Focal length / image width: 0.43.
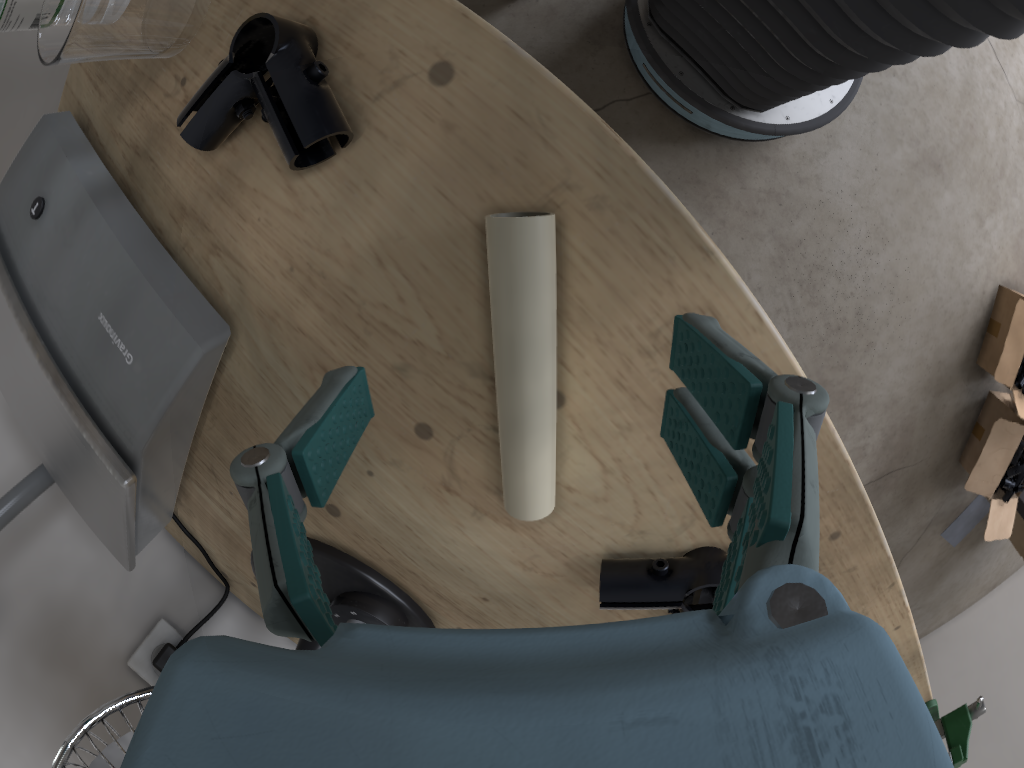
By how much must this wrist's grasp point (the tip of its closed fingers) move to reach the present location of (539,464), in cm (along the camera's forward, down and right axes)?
(7.5, 3.4, 1.1)

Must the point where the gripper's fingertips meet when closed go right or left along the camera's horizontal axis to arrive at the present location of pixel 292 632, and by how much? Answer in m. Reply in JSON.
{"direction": "left", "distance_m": 0.042}

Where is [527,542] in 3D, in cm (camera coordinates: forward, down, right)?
(26.8, 10.2, 1.0)

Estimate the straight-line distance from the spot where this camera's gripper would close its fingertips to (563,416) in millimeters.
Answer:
94

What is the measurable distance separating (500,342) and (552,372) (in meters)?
0.027

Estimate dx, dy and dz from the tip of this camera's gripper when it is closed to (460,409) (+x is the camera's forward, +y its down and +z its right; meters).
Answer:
(0.102, 0.009, -0.030)

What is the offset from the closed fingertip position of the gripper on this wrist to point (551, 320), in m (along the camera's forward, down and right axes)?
(0.048, -0.030, 0.014)

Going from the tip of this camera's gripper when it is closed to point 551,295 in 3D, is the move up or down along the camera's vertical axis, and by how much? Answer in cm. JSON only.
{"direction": "up", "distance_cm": 4.0}

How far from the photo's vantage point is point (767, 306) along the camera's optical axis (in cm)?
98.7

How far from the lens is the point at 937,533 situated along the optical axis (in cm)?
113.5

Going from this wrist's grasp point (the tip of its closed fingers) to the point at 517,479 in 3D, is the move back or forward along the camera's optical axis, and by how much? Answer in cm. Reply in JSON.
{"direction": "forward", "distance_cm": 8.0}

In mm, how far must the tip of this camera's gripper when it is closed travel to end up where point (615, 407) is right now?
95

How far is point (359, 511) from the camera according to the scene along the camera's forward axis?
0.962ft

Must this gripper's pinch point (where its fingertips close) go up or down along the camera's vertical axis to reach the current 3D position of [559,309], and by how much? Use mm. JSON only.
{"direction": "up", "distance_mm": 38}

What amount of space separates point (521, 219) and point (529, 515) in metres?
0.145

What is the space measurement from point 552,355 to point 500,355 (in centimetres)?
2.2

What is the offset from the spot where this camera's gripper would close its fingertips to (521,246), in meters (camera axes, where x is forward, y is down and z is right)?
(0.029, -0.056, 0.001)

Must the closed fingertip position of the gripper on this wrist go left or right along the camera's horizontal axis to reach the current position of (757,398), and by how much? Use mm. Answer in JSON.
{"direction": "right", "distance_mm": 53}

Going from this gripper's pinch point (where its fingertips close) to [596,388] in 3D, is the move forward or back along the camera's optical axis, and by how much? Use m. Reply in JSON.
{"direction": "forward", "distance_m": 0.079}

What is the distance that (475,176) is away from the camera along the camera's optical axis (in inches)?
6.90
